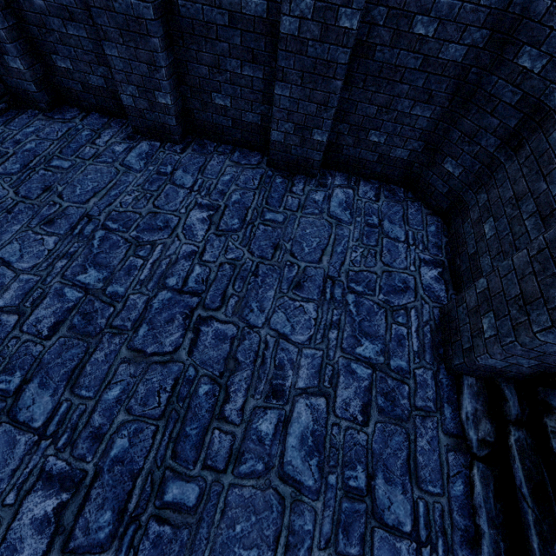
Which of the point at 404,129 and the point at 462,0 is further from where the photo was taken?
the point at 404,129

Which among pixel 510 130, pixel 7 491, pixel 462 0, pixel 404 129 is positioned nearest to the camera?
pixel 7 491

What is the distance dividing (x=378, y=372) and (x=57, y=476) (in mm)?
3543

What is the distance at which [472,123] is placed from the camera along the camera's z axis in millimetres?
4145

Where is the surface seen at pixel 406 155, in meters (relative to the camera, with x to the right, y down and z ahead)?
(2.32, -2.21, 5.02)

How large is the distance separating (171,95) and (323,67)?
2.61 metres

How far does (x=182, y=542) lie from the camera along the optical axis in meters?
2.50

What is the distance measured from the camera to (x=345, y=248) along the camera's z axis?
4531 millimetres

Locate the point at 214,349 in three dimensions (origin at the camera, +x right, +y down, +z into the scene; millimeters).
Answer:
(-790, 887, 3439)

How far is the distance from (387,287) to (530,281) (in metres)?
1.71

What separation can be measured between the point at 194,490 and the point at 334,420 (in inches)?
62.9

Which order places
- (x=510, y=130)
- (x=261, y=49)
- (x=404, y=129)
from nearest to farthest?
(x=510, y=130) < (x=261, y=49) < (x=404, y=129)

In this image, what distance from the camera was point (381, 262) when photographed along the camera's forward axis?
446 centimetres

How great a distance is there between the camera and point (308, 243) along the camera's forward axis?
450 centimetres

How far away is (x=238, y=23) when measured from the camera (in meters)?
4.01

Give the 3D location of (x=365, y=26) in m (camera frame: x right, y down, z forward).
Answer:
(1.17, -3.38, 3.73)

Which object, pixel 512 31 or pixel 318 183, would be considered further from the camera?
pixel 318 183

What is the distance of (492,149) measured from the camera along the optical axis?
406cm

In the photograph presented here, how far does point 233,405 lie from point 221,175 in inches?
155

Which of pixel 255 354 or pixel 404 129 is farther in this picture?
pixel 404 129

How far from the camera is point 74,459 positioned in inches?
107

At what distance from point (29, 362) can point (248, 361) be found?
2.46 m

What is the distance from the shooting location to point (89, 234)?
163 inches
